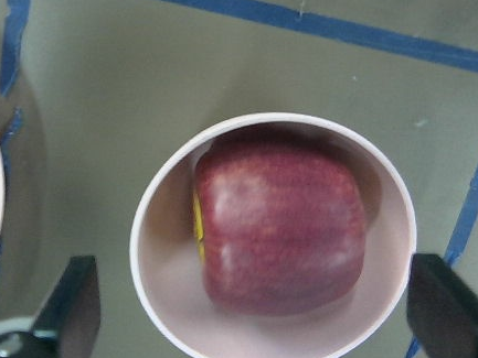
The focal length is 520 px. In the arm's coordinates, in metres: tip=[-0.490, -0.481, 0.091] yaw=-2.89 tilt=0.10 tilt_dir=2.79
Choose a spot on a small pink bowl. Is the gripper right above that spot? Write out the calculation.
Small pink bowl: at (251, 345)
Where the gripper would land: (237, 219)
Gap right in the picture ≈ 0.008 m
Gap up in the picture ≈ -0.072 m
Picture right, in the arm's axes = (cos(yaw), sin(yaw)) = (cos(-2.89), sin(-2.89)) = (-0.969, -0.249)
Picture up, in the arm's axes = (-sin(yaw), cos(yaw)) = (0.249, -0.969)
Move = gap right × picture right + gap up × picture up = 0.008 × (-0.969, -0.249) + (-0.072) × (0.249, -0.969) = (-0.026, 0.068) m
New position = tip + move = (-0.490, -0.481) + (-0.026, 0.068) = (-0.516, -0.413) m
Distance to move = √((-0.026)² + 0.068²) = 0.073 m
Lined up (within 0.02 m)? 0.073 ≥ 0.02, so no
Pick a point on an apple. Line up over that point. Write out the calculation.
Apple: at (279, 209)
Where the gripper would land: (237, 219)
Gap right in the picture ≈ 0.016 m
Gap up in the picture ≈ 0.003 m
Picture right, in the arm's axes = (cos(yaw), sin(yaw)) = (cos(-2.89), sin(-2.89)) = (-0.969, -0.249)
Picture up, in the arm's axes = (-sin(yaw), cos(yaw)) = (0.249, -0.969)
Move = gap right × picture right + gap up × picture up = 0.016 × (-0.969, -0.249) + 0.003 × (0.249, -0.969) = (-0.015, -0.007) m
New position = tip + move = (-0.490, -0.481) + (-0.015, -0.007) = (-0.505, -0.488) m
Distance to move = √((-0.015)² + (-0.007)²) = 0.017 m
Lined up before moving (within 0.02 m)? 0.017 < 0.02, so yes
